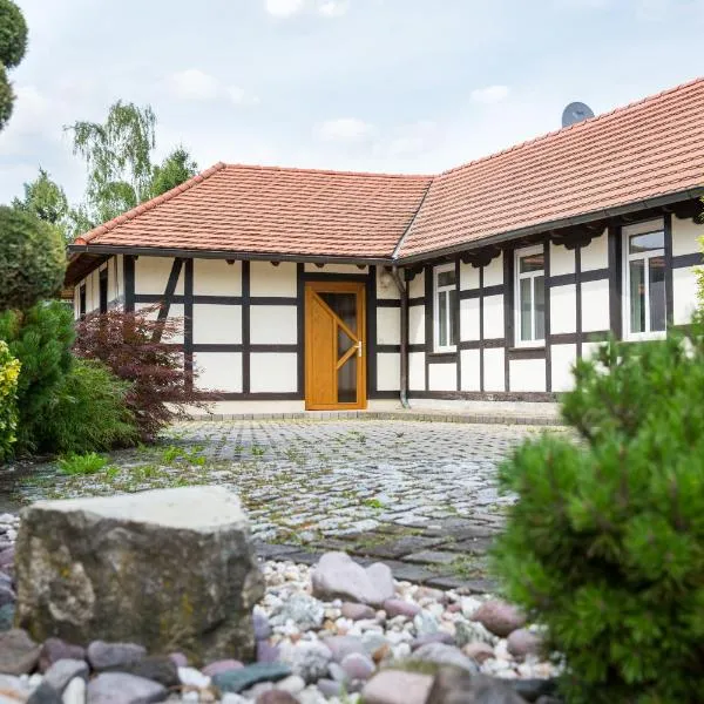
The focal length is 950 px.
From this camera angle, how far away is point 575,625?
70.0 inches

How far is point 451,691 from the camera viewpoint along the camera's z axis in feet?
6.08

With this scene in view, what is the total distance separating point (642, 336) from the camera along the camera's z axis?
12.6 m

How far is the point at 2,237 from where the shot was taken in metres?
3.85

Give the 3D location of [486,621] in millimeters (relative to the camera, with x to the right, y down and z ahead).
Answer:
(397, 796, 2811)

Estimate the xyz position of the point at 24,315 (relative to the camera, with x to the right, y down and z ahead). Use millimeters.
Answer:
(-2528, -285, 7324)

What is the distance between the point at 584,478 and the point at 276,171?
18.3 metres

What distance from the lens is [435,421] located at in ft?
48.8

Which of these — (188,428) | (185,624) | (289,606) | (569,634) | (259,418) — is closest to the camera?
(569,634)

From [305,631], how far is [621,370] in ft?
4.40

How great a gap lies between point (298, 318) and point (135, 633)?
14436 millimetres

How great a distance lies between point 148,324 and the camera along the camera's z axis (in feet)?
33.1

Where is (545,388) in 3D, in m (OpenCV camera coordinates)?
(2.88, 0.55, 14.16)

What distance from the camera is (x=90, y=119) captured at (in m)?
31.6

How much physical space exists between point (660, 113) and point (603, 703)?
14.0m

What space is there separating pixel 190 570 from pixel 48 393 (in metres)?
5.22

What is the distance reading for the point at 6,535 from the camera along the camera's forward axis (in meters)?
4.53

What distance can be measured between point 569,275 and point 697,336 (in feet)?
38.0

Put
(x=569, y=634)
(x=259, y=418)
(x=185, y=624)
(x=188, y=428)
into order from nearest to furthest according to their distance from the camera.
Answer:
1. (x=569, y=634)
2. (x=185, y=624)
3. (x=188, y=428)
4. (x=259, y=418)

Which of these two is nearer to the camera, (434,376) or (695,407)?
(695,407)

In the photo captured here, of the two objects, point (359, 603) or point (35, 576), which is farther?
point (359, 603)

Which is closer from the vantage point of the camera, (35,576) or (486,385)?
(35,576)

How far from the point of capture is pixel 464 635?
2697 mm
